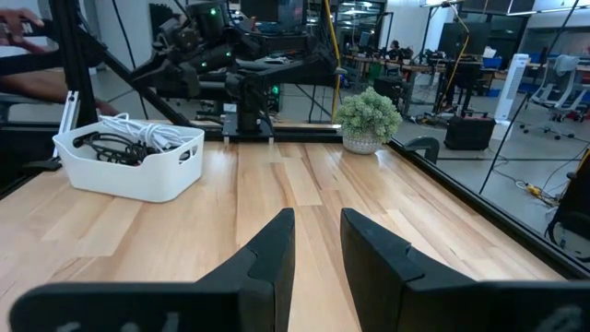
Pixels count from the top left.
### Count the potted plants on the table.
There is one potted plant on the table.

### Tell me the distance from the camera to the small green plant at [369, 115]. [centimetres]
66.1 centimetres

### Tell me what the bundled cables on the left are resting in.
The bundled cables are in a white plastic bin.

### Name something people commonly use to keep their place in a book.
A bookmark

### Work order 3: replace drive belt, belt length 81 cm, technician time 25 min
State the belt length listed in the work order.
The belt length listed is 81 cm.

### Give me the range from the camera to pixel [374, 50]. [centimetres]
434.7 centimetres

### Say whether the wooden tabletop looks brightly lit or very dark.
Brightly lit

